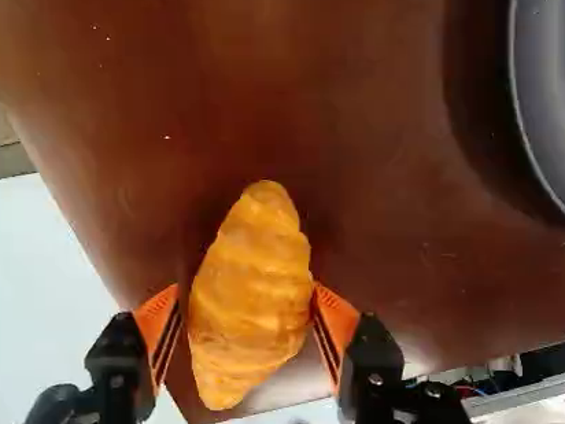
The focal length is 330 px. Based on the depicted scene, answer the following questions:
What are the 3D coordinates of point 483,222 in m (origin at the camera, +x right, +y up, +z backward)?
(0.111, -0.007, -0.196)

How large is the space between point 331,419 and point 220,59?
1453mm

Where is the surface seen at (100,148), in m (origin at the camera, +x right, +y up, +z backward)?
(-0.097, 0.034, -0.169)

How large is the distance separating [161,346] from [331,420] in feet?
4.580

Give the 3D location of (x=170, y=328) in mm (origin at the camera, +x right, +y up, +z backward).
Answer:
(-60, -63, -167)

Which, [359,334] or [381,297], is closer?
[359,334]

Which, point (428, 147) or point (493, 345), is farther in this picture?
point (493, 345)

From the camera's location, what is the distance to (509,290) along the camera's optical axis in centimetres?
21.0

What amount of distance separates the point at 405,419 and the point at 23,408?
167.4 cm

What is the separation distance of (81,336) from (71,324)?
2.33 inches

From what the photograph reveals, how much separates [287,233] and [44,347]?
1350mm

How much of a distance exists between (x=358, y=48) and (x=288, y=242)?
0.314ft

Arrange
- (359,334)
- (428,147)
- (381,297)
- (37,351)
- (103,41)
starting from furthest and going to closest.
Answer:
(37,351) > (381,297) > (428,147) > (103,41) > (359,334)

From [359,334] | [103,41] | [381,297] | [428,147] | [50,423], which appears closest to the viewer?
[50,423]

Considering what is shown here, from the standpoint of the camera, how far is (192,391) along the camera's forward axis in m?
0.220

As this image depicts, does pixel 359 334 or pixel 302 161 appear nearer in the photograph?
pixel 359 334

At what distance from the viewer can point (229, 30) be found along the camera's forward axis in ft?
0.521

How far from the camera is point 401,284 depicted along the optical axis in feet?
0.671

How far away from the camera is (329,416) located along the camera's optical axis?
4.161ft

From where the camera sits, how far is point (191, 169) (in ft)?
0.577

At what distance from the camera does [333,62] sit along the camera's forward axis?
6.55 inches

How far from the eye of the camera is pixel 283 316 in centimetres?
16.0

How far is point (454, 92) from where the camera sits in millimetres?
175
